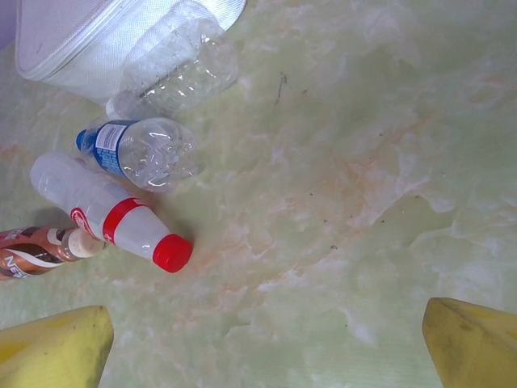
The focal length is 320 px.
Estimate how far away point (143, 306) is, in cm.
30.1
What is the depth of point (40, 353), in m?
0.07
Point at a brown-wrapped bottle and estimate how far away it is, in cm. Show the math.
Location: (31, 250)
Opposite edges: (48, 228), (53, 268)
Apparent size = sqrt((53 - 48)^2 + (268 - 228)^2) = 40 px
True size ≈ 4.4 cm
Depth = focal length * true size / apparent size = 320 * 4.4 / 40 = 35.2 cm
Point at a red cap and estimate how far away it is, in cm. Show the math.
Location: (173, 250)
Opposite edges: (162, 268), (182, 237)
Apparent size = sqrt((182 - 162)^2 + (268 - 237)^2) = 37 px
True size ≈ 2.9 cm
Depth = focal length * true size / apparent size = 320 * 2.9 / 37 = 25.1 cm
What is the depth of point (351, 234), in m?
0.21
